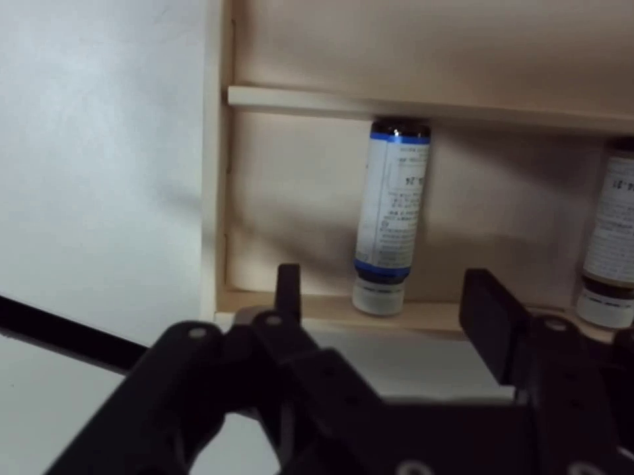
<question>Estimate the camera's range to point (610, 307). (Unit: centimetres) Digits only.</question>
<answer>21.5</answer>
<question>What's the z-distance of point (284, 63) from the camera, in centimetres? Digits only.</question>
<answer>19.8</answer>
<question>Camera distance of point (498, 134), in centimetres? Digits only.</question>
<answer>21.2</answer>
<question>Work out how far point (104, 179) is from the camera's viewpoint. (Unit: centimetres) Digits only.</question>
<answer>20.8</answer>
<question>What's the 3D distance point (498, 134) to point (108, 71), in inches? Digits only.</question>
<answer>6.5</answer>
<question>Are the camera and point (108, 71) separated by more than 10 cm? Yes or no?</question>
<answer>yes</answer>
